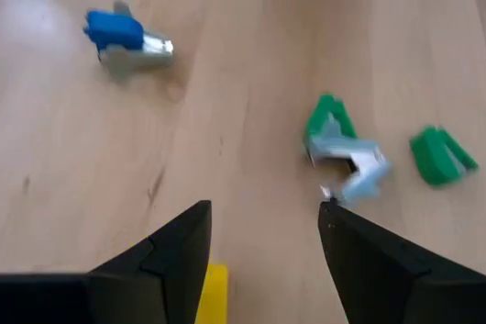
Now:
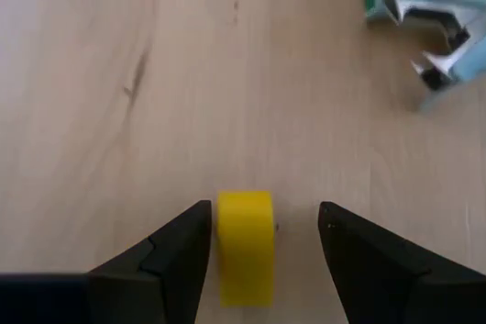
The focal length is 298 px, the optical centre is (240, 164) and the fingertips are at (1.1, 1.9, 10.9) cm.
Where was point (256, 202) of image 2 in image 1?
[218, 269]
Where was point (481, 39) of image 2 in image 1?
[366, 176]
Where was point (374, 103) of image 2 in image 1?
[305, 208]
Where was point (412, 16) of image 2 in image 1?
[327, 159]
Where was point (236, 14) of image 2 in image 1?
[221, 148]
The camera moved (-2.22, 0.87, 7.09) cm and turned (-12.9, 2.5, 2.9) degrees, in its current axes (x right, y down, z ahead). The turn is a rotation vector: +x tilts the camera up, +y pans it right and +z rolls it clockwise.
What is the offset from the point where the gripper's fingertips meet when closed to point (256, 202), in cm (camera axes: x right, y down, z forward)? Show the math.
In image 1: (218, 269)
Lens distortion: small
Without the rotation = (218, 269) rotated by (12.9, -2.5, -2.9) degrees = (210, 200)
Parallax in x = 210 - 256 = -46 px
Pixels from centre = 210 - 240 = -30 px
Depth = (focal length * move right - pixels from centre * move ahead) / parallax = (298 * (-2.22) - (-30) * 7.09) / (-46) = (-661.56 - (-212.7)) / (-46) = -448.86 / (-46) = 9.8 cm
Right of the camera = (x - centre x) * depth / focal length = (256 - 240) * 9.8 / 298 = 0.5 cm
Down from the camera = (y - centre y) * depth / focal length = (202 - 164) * 9.8 / 298 = 1.2 cm
From the fingertips = (right, down, depth) - fingertips = (0.5, 1.2, 9.8) - (1.1, 1.9, 10.9) = (-0.6, -0.7, -1.1) cm
Between the fingers? yes
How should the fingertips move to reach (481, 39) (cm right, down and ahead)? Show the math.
In image 1: (366, 176)
Lens distortion: small
Without the rotation = (366, 176) rotated by (12.9, -2.5, -2.9) degrees = (352, 103)
Parallax in x = 352 - 481 = -129 px
Pixels from centre = 352 - 240 = 112 px
Depth = (focal length * move right - pixels from centre * move ahead) / parallax = (298 * (-2.22) - 112 * 7.09) / (-129) = (-661.56 - 794.08) / (-129) = -1455.64 / (-129) = 11.3 cm
Right of the camera ~ 9.3 cm
Down from the camera ~ -4.8 cm
From the fingertips = (right, down, depth) - fingertips = (9.3, -4.8, 11.3) - (1.1, 1.9, 10.9) = (8.2, -6.7, 0.4) cm
Between the fingers? no
